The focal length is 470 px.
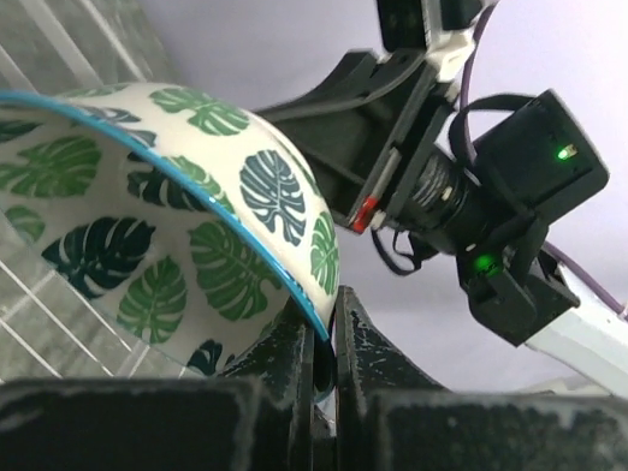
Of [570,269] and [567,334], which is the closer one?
[567,334]

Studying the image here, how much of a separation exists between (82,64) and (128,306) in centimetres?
23.2

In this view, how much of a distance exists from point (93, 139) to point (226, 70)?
0.56 m

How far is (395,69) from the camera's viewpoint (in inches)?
9.79

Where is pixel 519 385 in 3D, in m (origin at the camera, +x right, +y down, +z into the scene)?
(0.347, 0.253, 0.778)

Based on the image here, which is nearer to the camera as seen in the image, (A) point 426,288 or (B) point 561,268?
(B) point 561,268

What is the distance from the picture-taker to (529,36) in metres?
0.56

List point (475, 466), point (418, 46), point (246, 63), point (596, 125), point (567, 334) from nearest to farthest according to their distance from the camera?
point (475, 466), point (418, 46), point (567, 334), point (596, 125), point (246, 63)

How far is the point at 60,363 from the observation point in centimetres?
35.5

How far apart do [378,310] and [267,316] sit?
0.62 metres

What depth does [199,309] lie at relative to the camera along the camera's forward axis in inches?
7.18

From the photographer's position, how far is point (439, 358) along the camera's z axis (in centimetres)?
78.9

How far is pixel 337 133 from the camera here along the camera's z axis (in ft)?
0.79

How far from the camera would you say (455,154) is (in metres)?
0.30

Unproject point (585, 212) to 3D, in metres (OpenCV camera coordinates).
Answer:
(0.380, -0.033, 0.641)

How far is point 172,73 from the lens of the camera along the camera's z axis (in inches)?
25.01

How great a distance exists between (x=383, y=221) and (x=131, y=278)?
0.420 feet

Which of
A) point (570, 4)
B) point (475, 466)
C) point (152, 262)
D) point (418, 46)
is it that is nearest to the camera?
point (475, 466)

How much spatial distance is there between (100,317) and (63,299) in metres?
0.04

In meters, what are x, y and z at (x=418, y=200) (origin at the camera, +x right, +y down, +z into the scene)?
(0.062, -0.021, 0.276)

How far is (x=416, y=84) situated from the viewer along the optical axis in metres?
0.24

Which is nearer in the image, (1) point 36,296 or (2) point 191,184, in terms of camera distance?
(2) point 191,184

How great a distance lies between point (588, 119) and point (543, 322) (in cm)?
37.6
